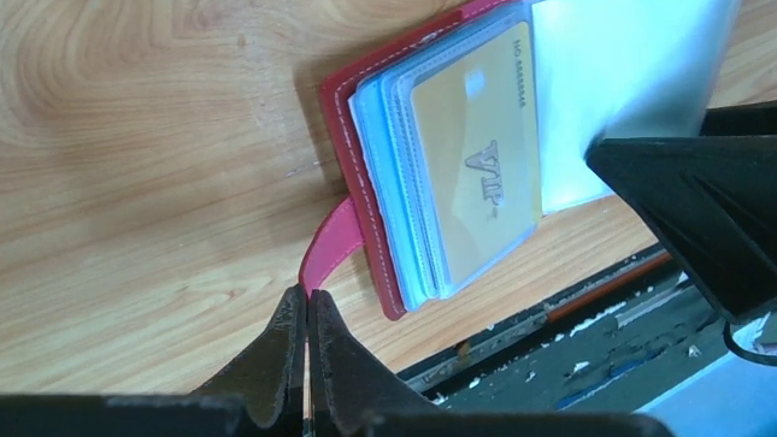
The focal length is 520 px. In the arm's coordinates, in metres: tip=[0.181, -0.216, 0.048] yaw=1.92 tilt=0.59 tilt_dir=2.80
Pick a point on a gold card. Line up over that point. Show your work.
Gold card: pixel (477, 163)
Where the gripper would land: (262, 241)
Error right in the image ≈ 0.074 m
Error up in the image ≈ 0.026 m
Image right, in the arm's axes = (cos(yaw), sin(yaw)) = (cos(1.92), sin(1.92)) = (-0.342, 0.940)
Image up, in the arm's axes = (-sin(yaw), cos(yaw)) = (-0.940, -0.342)
Move = error right * image right + error up * image up = 0.074 * (-0.342, 0.940) + 0.026 * (-0.940, -0.342) = (-0.050, 0.061) m
New position = tip + move = (0.181, -0.216) + (-0.050, 0.061) = (0.131, -0.155) m
Length of the move = sqrt((-0.050)^2 + 0.061^2) = 0.079 m
Lined up before the move (within 0.02 m)? 0.079 >= 0.02, so no
